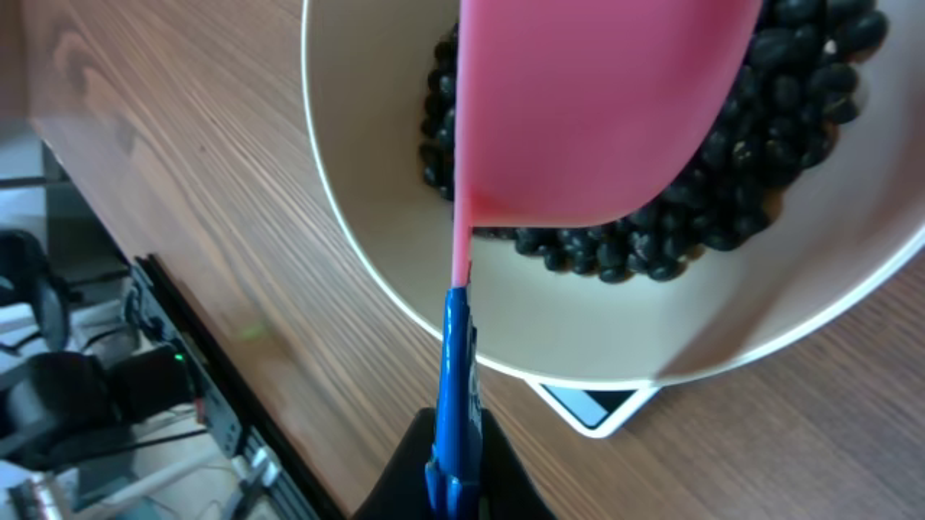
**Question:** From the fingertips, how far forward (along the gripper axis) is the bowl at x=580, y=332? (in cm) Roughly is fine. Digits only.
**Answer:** 5

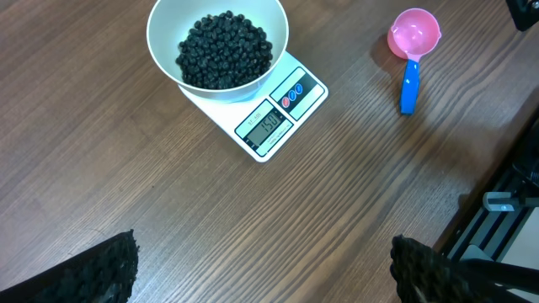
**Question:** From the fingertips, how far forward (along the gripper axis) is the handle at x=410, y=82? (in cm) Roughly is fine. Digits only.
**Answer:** 35

